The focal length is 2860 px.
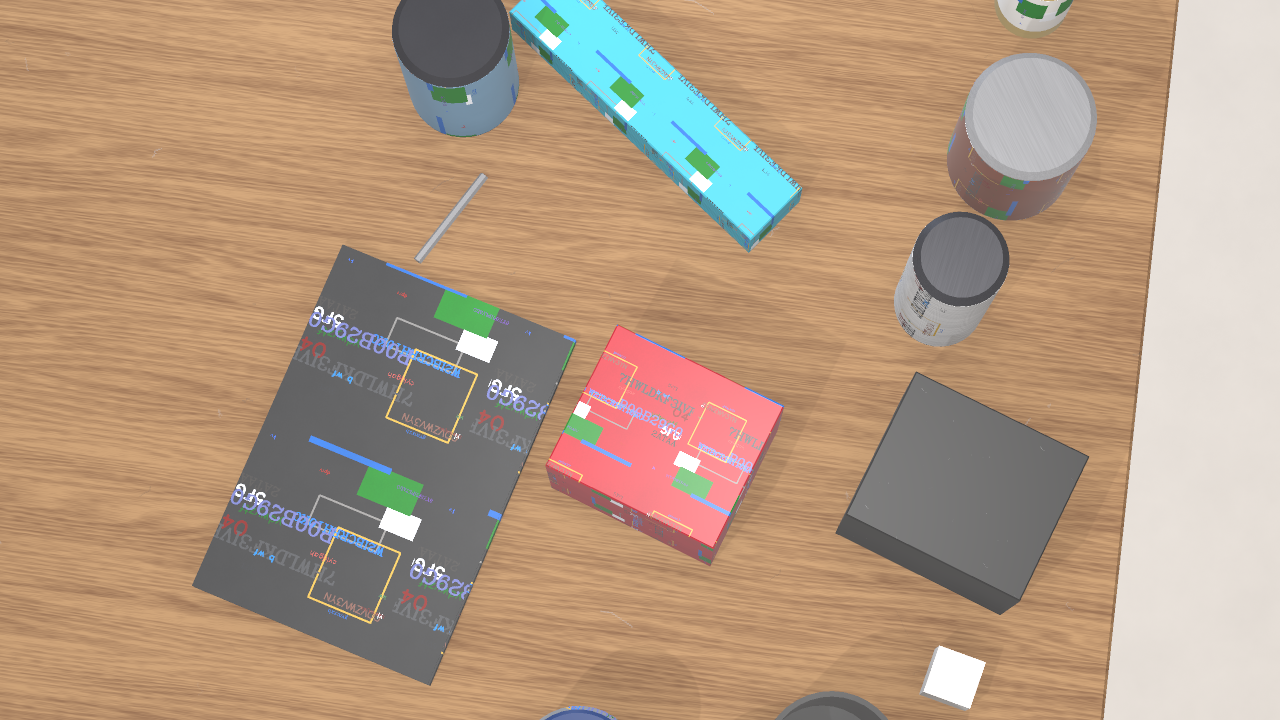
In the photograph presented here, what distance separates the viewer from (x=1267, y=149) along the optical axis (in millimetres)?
2676

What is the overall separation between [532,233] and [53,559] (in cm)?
34.0

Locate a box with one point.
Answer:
(962, 495)

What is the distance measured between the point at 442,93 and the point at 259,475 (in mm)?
251

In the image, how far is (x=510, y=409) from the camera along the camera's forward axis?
1676mm

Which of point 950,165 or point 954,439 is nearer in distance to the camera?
point 954,439

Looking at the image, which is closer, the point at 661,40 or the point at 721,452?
the point at 721,452

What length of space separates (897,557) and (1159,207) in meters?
1.108

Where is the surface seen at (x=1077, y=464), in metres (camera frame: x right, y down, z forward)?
(0.242, 0.058, 1.585)

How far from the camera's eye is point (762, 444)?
1.583 m

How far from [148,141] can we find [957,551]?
543mm

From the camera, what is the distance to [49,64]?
172.4 cm

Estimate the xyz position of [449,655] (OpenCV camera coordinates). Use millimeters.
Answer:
(-111, 171, 1662)

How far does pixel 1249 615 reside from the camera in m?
2.602

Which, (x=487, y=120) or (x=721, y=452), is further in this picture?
(x=487, y=120)

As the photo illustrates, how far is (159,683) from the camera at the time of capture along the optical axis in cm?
166.0

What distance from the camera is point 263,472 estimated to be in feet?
5.482

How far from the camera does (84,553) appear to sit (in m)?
1.673
